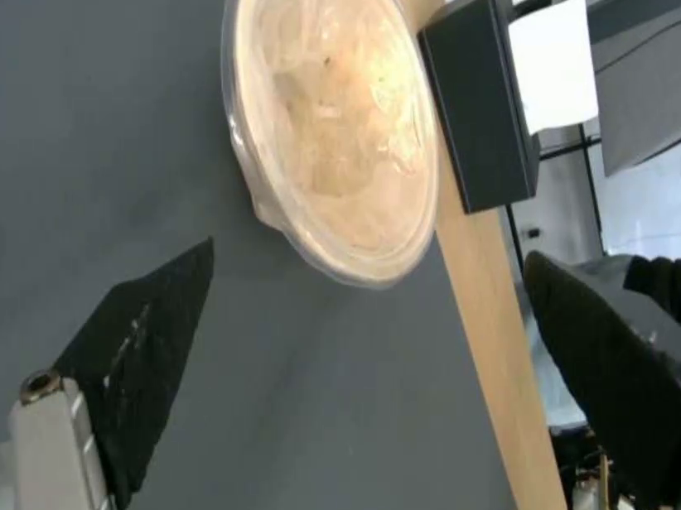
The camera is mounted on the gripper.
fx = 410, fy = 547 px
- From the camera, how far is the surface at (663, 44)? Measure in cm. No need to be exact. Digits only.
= 146
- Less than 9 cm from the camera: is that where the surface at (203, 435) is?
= no
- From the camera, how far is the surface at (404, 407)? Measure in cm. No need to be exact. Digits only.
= 37
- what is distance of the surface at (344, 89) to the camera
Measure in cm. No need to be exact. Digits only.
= 28
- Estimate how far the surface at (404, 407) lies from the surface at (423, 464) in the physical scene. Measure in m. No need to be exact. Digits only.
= 0.05
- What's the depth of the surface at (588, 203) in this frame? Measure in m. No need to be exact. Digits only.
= 2.75
